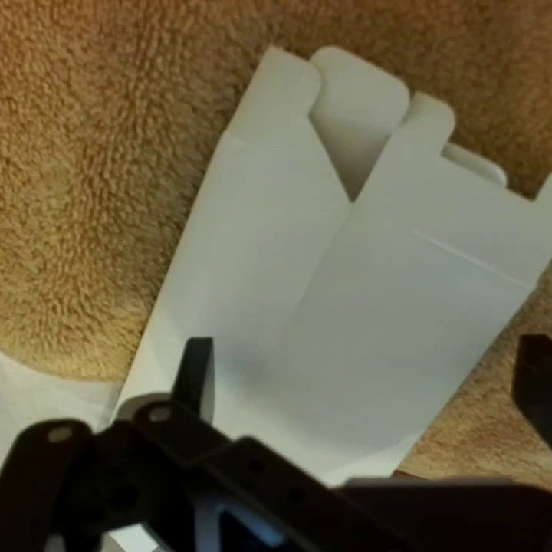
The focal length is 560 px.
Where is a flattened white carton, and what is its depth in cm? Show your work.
Position in the image: (343, 307)
Edges: (190, 213), (479, 358)
Size in the image = sqrt((479 - 190)**2 + (358 - 213)**2) = 323 px
Actual size ~ 8.7 cm
Distance from the camera = focal length * actual size / size in the image = 560 * 8.7 / 323 = 15.1 cm
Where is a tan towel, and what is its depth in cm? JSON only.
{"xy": [36, 192], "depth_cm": 16.7}
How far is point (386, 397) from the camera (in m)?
0.156
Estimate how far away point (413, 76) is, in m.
0.146
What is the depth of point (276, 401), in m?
0.161
